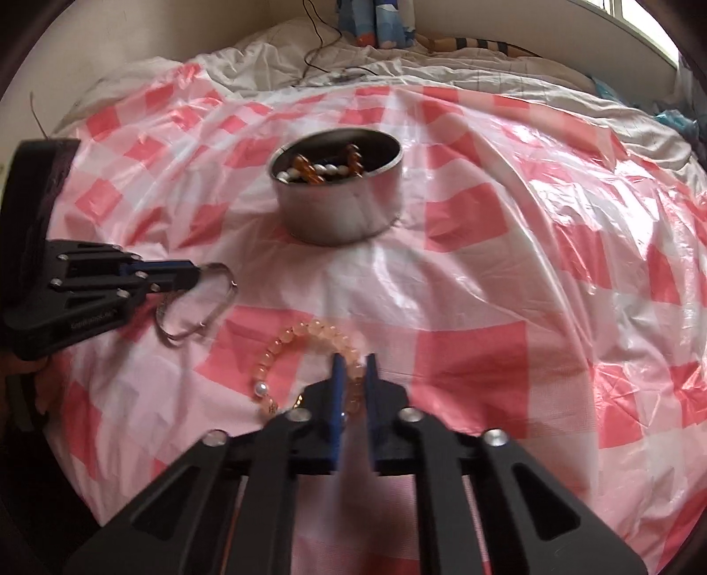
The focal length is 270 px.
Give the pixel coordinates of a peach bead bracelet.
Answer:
(305, 331)

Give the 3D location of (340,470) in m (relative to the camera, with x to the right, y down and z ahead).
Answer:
(-0.006, 0.072, 0.096)

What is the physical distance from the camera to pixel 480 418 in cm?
9.7

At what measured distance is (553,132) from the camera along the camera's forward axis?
260mm

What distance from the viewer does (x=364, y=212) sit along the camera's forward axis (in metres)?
0.168

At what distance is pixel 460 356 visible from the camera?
0.381ft

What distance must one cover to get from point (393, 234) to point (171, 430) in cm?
18.3

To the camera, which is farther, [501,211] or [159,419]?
[501,211]

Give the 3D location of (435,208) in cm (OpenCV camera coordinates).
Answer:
(6.0, -6.6, 19.0)

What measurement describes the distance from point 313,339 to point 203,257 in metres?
0.128

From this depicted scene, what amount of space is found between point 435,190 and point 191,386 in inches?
8.68

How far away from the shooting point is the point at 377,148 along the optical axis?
0.193m

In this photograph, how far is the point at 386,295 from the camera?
151 millimetres

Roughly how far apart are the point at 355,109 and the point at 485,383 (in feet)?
1.255

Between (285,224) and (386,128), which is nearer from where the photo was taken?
(285,224)

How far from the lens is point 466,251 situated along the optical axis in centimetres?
15.1

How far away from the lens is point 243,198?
224 millimetres

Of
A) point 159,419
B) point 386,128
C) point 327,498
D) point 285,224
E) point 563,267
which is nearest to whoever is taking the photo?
point 327,498
